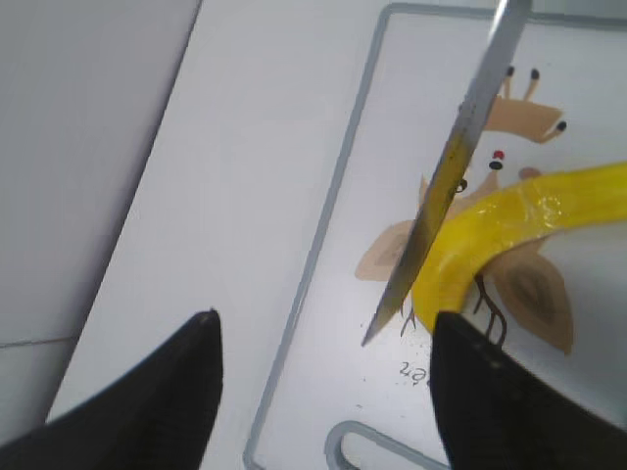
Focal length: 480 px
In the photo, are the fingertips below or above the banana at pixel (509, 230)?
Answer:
The fingertips appear below the banana at pixel (509, 230) in the photo.
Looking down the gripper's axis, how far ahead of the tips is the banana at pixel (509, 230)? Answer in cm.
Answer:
About 15.9 cm.
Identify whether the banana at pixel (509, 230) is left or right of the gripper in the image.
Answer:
Should be right.
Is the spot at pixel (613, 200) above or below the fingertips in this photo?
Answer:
In the photo, the spot at pixel (613, 200) is above the fingertips.
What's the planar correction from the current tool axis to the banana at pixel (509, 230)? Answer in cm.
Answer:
Shift 10.9 cm right and 3.0 cm down.
